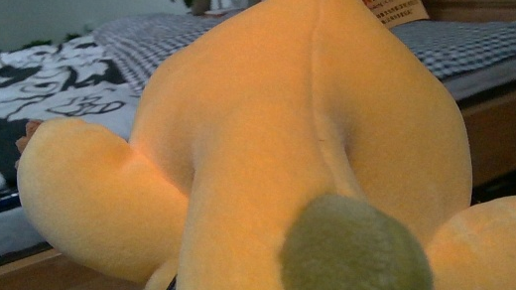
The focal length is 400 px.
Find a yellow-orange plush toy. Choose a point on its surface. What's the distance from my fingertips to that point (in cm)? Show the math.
Where the fingertips would meet: at (260, 216), depth ≈ 10.0 cm
Yellow-orange plush toy: at (305, 252), depth ≈ 6.5 cm
Forward = object depth − fingertip depth = 6.5 − 10.0 = -3.5 cm
Right of the fingertips ≈ 0.5 cm
Down from the fingertips ≈ -0.2 cm
Total distance = √(forward² + right² + down²) = √((-3.5)² + 0.5² + (-0.2)²) = 3.5 cm
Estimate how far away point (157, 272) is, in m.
0.117
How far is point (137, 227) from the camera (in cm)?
11.6
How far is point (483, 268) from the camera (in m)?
0.109
